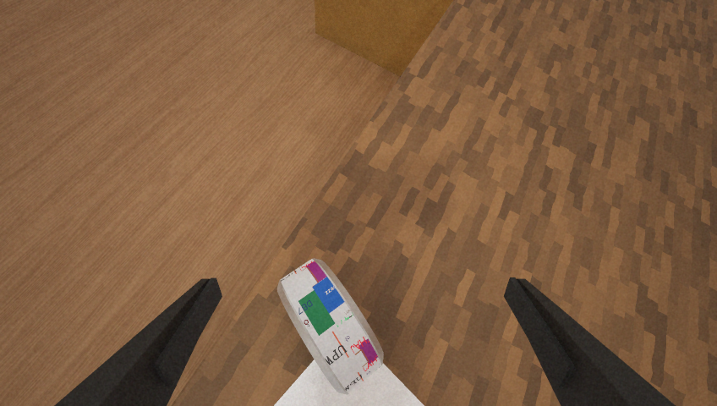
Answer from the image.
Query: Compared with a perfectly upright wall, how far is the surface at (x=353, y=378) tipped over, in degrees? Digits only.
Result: 38
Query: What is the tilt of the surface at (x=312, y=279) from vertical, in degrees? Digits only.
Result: 51
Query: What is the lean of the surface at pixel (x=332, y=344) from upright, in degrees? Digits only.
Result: 76
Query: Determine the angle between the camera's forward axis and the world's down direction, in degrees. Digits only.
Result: 23
